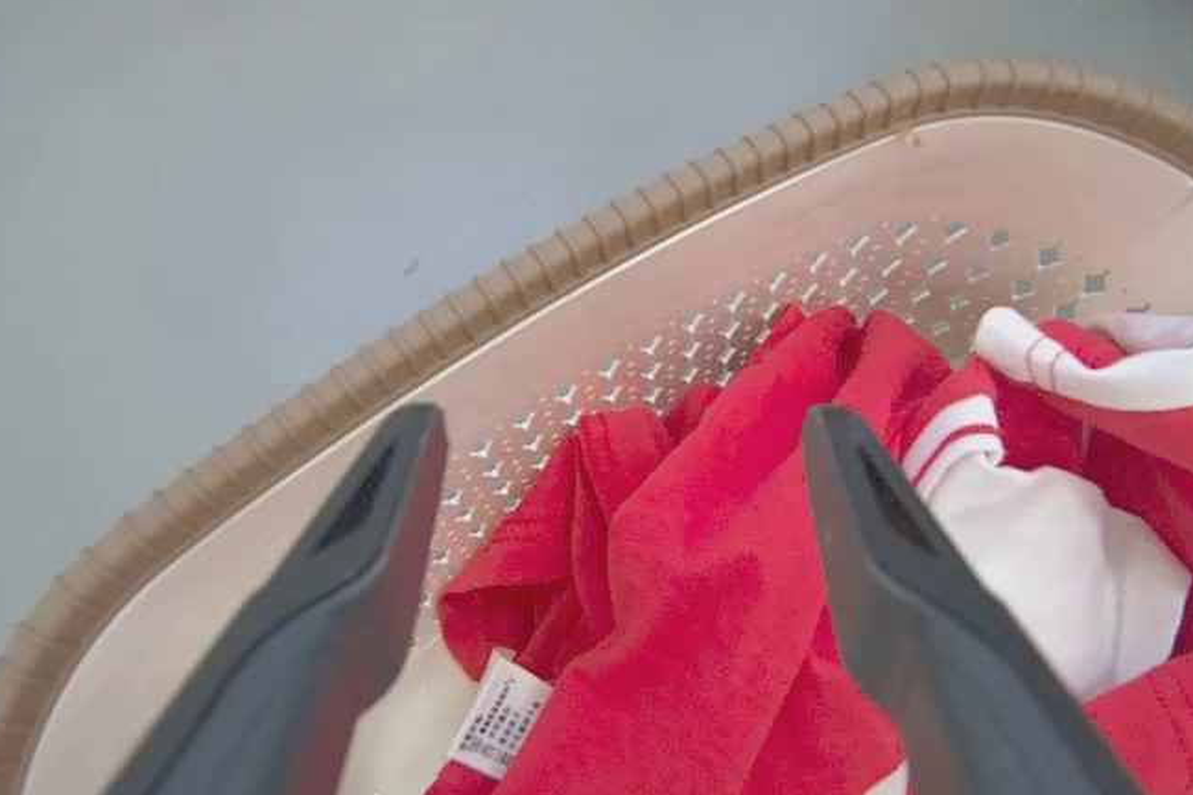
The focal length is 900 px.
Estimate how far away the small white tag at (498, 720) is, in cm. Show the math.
Actual size ≈ 2.6 cm
Edge pixels: (474, 770), (525, 668)
Size in pixels = √((525 - 474)² + (770 - 668)²) = 114 px
Depth = focal length × actual size / size in pixels = 900 × 2.6 / 114 = 20.5 cm
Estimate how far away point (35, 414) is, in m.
0.318
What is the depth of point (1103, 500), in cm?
21.1
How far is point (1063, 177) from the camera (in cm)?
20.1
